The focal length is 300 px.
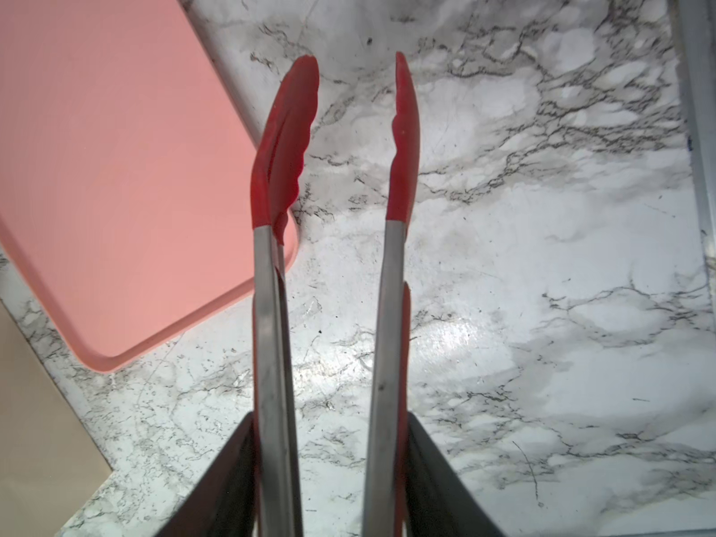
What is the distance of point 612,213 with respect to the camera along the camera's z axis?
0.21m

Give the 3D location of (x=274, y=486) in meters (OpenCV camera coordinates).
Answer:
(-0.020, 0.049, 0.072)

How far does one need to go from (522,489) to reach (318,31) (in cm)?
37.0

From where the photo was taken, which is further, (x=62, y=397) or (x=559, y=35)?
(x=62, y=397)

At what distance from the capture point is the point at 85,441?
0.32 metres

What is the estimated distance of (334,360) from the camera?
0.26 m

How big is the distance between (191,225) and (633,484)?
40.0cm

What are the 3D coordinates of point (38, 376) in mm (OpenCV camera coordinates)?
(-345, 110, 296)

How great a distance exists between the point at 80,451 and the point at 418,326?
0.39 metres

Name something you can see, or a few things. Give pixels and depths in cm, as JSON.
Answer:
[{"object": "flat pink tray", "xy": [76, 139], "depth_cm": 23.1}]

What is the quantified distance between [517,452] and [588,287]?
13.7cm

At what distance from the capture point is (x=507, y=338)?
0.24 meters

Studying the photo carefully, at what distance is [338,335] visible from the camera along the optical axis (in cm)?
25.4

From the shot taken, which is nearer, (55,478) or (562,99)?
(562,99)

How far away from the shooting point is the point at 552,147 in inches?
8.00

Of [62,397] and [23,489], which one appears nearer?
[23,489]

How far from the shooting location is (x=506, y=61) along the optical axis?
0.633 feet

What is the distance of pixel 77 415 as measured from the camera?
318mm
